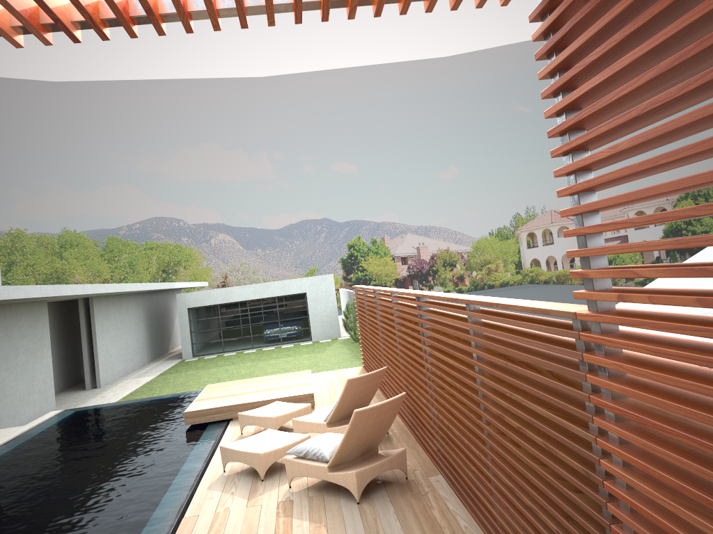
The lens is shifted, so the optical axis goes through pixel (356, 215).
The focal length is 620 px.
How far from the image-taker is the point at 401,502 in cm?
533

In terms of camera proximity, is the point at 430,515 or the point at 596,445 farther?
the point at 430,515

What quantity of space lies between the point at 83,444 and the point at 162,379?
11384 millimetres

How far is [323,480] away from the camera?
6177mm

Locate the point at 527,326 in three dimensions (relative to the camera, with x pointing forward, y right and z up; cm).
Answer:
(313, 87, -57)

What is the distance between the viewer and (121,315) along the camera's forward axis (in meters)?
23.3

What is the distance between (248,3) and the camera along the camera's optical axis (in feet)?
8.02

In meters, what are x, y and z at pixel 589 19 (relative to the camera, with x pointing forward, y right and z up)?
(2.24, 0.85, 0.72)

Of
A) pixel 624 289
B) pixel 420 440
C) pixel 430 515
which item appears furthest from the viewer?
pixel 420 440

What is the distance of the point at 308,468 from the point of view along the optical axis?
230 inches

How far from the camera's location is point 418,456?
6539 mm

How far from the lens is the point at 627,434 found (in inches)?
88.6

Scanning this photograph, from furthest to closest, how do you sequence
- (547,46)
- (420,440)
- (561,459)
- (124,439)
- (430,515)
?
(124,439) → (420,440) → (430,515) → (561,459) → (547,46)

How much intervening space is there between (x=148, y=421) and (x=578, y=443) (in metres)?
9.12

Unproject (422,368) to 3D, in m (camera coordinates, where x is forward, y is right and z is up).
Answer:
(6.27, 0.68, -1.56)

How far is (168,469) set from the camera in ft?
23.9

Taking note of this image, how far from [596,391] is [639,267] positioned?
2.37 ft

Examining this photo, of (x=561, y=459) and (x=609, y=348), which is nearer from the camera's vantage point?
(x=609, y=348)

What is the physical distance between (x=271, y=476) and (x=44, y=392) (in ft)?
38.9

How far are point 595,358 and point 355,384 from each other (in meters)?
5.07

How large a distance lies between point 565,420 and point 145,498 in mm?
5107

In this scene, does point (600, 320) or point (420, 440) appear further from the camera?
point (420, 440)

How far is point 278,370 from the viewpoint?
1869cm
